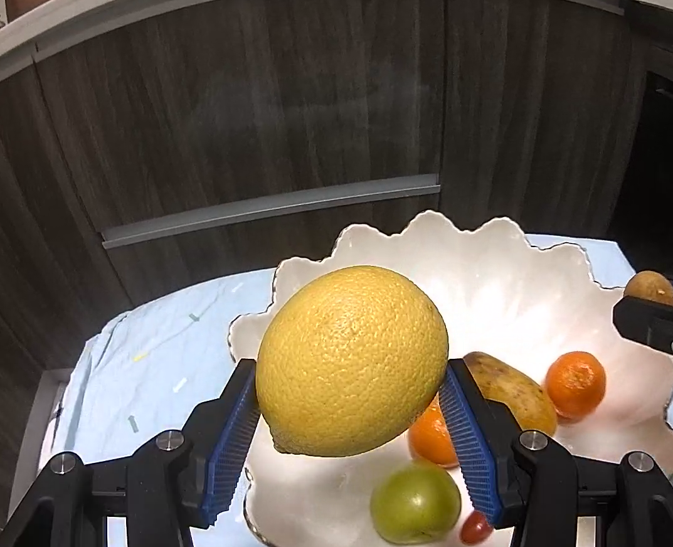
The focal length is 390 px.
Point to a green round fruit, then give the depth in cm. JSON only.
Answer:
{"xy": [414, 501], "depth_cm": 15.8}

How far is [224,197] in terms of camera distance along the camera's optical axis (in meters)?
0.563

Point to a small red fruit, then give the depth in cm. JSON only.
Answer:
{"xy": [475, 526], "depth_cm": 16.7}

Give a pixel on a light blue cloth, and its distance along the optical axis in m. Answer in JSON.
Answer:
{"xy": [153, 362], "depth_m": 0.289}

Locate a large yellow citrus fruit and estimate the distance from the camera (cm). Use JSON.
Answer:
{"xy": [352, 361], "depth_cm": 9.0}

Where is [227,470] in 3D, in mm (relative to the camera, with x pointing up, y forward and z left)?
(-45, 78, 25)

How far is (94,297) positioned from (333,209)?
491 mm

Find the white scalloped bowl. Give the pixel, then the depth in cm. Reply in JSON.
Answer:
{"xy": [487, 268], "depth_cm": 29.1}

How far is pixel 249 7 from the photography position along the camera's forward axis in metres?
0.389

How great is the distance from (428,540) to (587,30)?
0.698 metres

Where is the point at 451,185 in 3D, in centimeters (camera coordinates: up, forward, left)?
(14.5, 60.8, -19.0)

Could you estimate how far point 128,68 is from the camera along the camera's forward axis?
406mm

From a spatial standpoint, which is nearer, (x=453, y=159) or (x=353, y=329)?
(x=353, y=329)

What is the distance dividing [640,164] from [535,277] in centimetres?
52.1

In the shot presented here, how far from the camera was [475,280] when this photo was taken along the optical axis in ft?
0.966

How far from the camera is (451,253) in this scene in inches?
11.70

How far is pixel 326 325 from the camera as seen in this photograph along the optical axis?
0.094 m

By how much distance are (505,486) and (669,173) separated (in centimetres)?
70.5

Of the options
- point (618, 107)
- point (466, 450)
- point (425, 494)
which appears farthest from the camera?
point (618, 107)

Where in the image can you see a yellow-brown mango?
(512, 394)

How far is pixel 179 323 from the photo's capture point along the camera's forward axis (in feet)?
1.057

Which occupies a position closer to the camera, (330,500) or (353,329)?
(353,329)

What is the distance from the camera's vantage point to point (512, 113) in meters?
0.531
